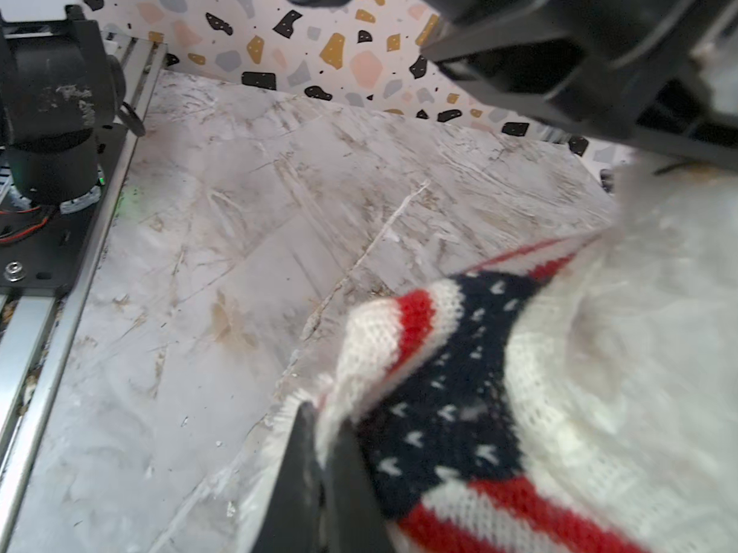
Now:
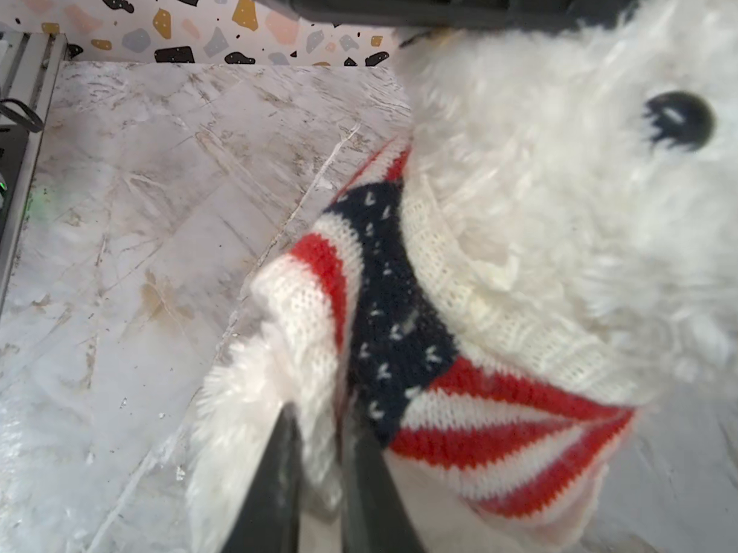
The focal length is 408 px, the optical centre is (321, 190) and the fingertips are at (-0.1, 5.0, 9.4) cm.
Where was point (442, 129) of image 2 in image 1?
[662, 249]
